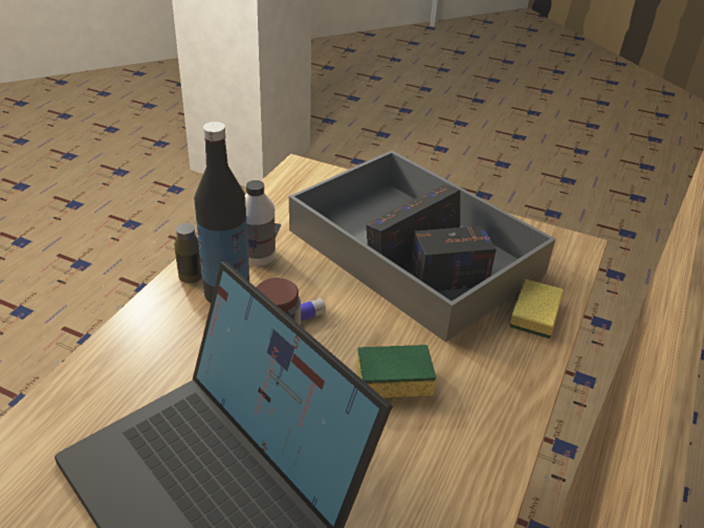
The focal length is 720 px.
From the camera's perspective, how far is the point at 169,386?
1.008m

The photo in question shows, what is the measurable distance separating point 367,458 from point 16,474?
45.2 centimetres

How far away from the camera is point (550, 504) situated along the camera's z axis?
1.830 metres

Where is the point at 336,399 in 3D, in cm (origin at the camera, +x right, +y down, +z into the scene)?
(-1.7, 15.1, 80.2)

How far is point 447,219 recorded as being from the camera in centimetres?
127.7

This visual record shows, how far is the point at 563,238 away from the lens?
1.338 metres

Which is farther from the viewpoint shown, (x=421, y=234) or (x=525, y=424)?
(x=421, y=234)

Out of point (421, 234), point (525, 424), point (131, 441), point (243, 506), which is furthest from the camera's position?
point (421, 234)

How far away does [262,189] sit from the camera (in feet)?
3.815

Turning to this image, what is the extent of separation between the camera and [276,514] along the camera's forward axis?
844mm

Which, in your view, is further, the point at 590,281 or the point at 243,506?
the point at 590,281

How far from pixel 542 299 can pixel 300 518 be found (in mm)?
537

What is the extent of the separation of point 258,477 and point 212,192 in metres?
0.402

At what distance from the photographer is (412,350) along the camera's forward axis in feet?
3.399

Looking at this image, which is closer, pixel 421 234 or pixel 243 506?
pixel 243 506

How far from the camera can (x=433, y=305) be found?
3.586 ft

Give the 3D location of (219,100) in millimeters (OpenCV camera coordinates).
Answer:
(-508, -629, 2730)

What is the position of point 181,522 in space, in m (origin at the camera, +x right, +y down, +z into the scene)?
(-0.199, 0.302, 0.830)

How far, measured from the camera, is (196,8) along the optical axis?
2.544m

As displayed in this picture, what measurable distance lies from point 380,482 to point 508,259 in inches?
20.63

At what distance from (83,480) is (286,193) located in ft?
2.338

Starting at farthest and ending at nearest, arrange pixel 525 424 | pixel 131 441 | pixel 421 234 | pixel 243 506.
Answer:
1. pixel 421 234
2. pixel 525 424
3. pixel 131 441
4. pixel 243 506

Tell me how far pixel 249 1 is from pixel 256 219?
1520 mm
